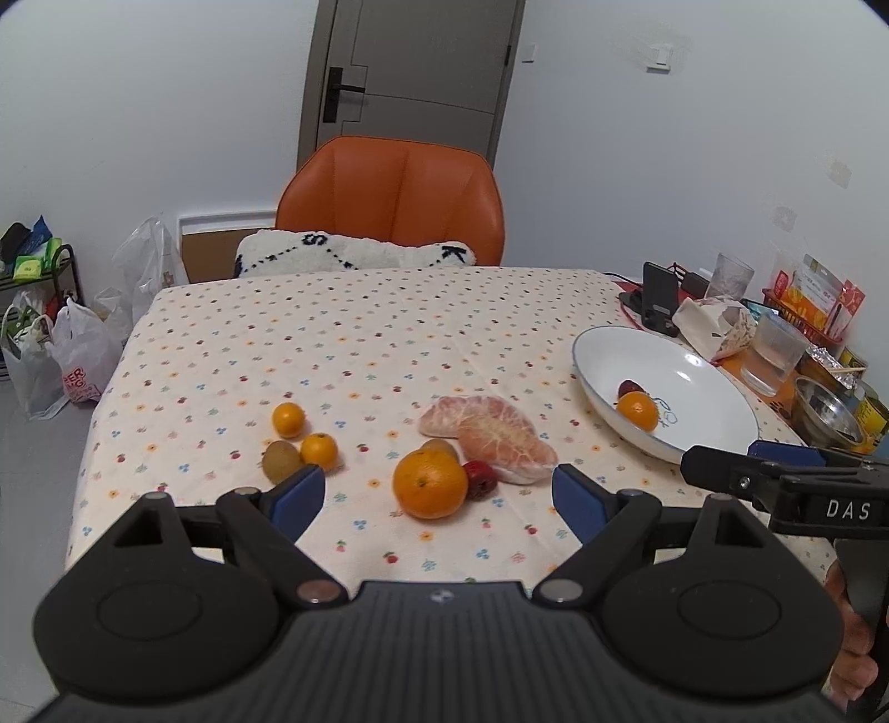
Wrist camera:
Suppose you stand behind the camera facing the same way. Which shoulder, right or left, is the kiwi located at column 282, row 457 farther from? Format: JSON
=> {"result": "right"}
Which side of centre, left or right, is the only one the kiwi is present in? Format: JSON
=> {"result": "left"}
